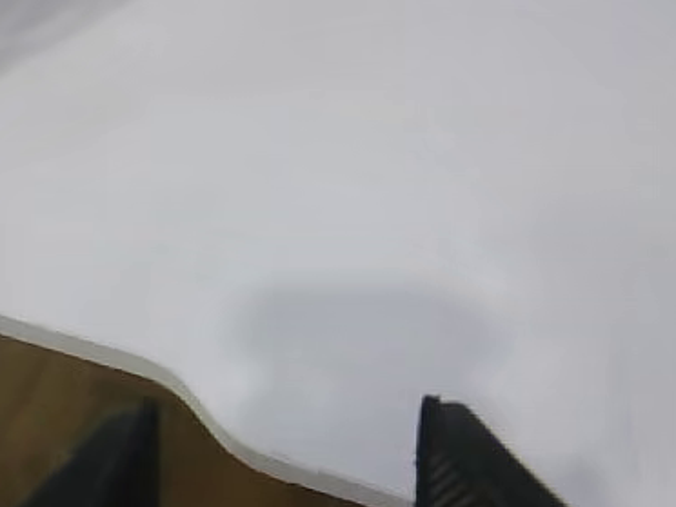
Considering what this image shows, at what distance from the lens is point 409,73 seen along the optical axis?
466 mm

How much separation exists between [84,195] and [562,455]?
0.759 ft

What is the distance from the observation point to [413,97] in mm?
456

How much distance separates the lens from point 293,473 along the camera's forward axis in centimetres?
33.6

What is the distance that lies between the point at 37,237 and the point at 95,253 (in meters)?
0.027

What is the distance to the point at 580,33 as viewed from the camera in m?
0.497

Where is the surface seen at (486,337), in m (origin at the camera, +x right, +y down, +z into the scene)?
(0.061, 0.035, 0.372)

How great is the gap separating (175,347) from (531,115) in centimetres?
21.9

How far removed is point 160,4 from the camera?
0.484 metres

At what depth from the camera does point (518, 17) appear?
0.501 m

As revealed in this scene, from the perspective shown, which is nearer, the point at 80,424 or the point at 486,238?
the point at 486,238

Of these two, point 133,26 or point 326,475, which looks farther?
point 133,26

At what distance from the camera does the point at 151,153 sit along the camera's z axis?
0.418 metres

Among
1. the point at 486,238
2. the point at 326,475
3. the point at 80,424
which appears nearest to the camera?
the point at 326,475

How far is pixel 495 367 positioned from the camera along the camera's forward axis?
1.190ft

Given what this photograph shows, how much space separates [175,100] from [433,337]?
0.583 ft

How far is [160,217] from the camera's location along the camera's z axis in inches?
15.55

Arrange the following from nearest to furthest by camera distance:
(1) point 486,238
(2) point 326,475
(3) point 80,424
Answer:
(2) point 326,475 < (1) point 486,238 < (3) point 80,424

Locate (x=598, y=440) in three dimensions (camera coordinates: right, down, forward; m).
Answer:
(0.100, 0.072, 0.347)

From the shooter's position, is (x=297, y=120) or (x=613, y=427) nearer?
(x=613, y=427)

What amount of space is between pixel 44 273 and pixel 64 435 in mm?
865

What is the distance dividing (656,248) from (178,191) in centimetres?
21.6

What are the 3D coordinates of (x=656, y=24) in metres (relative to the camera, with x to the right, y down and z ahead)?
(0.174, -0.125, 0.505)
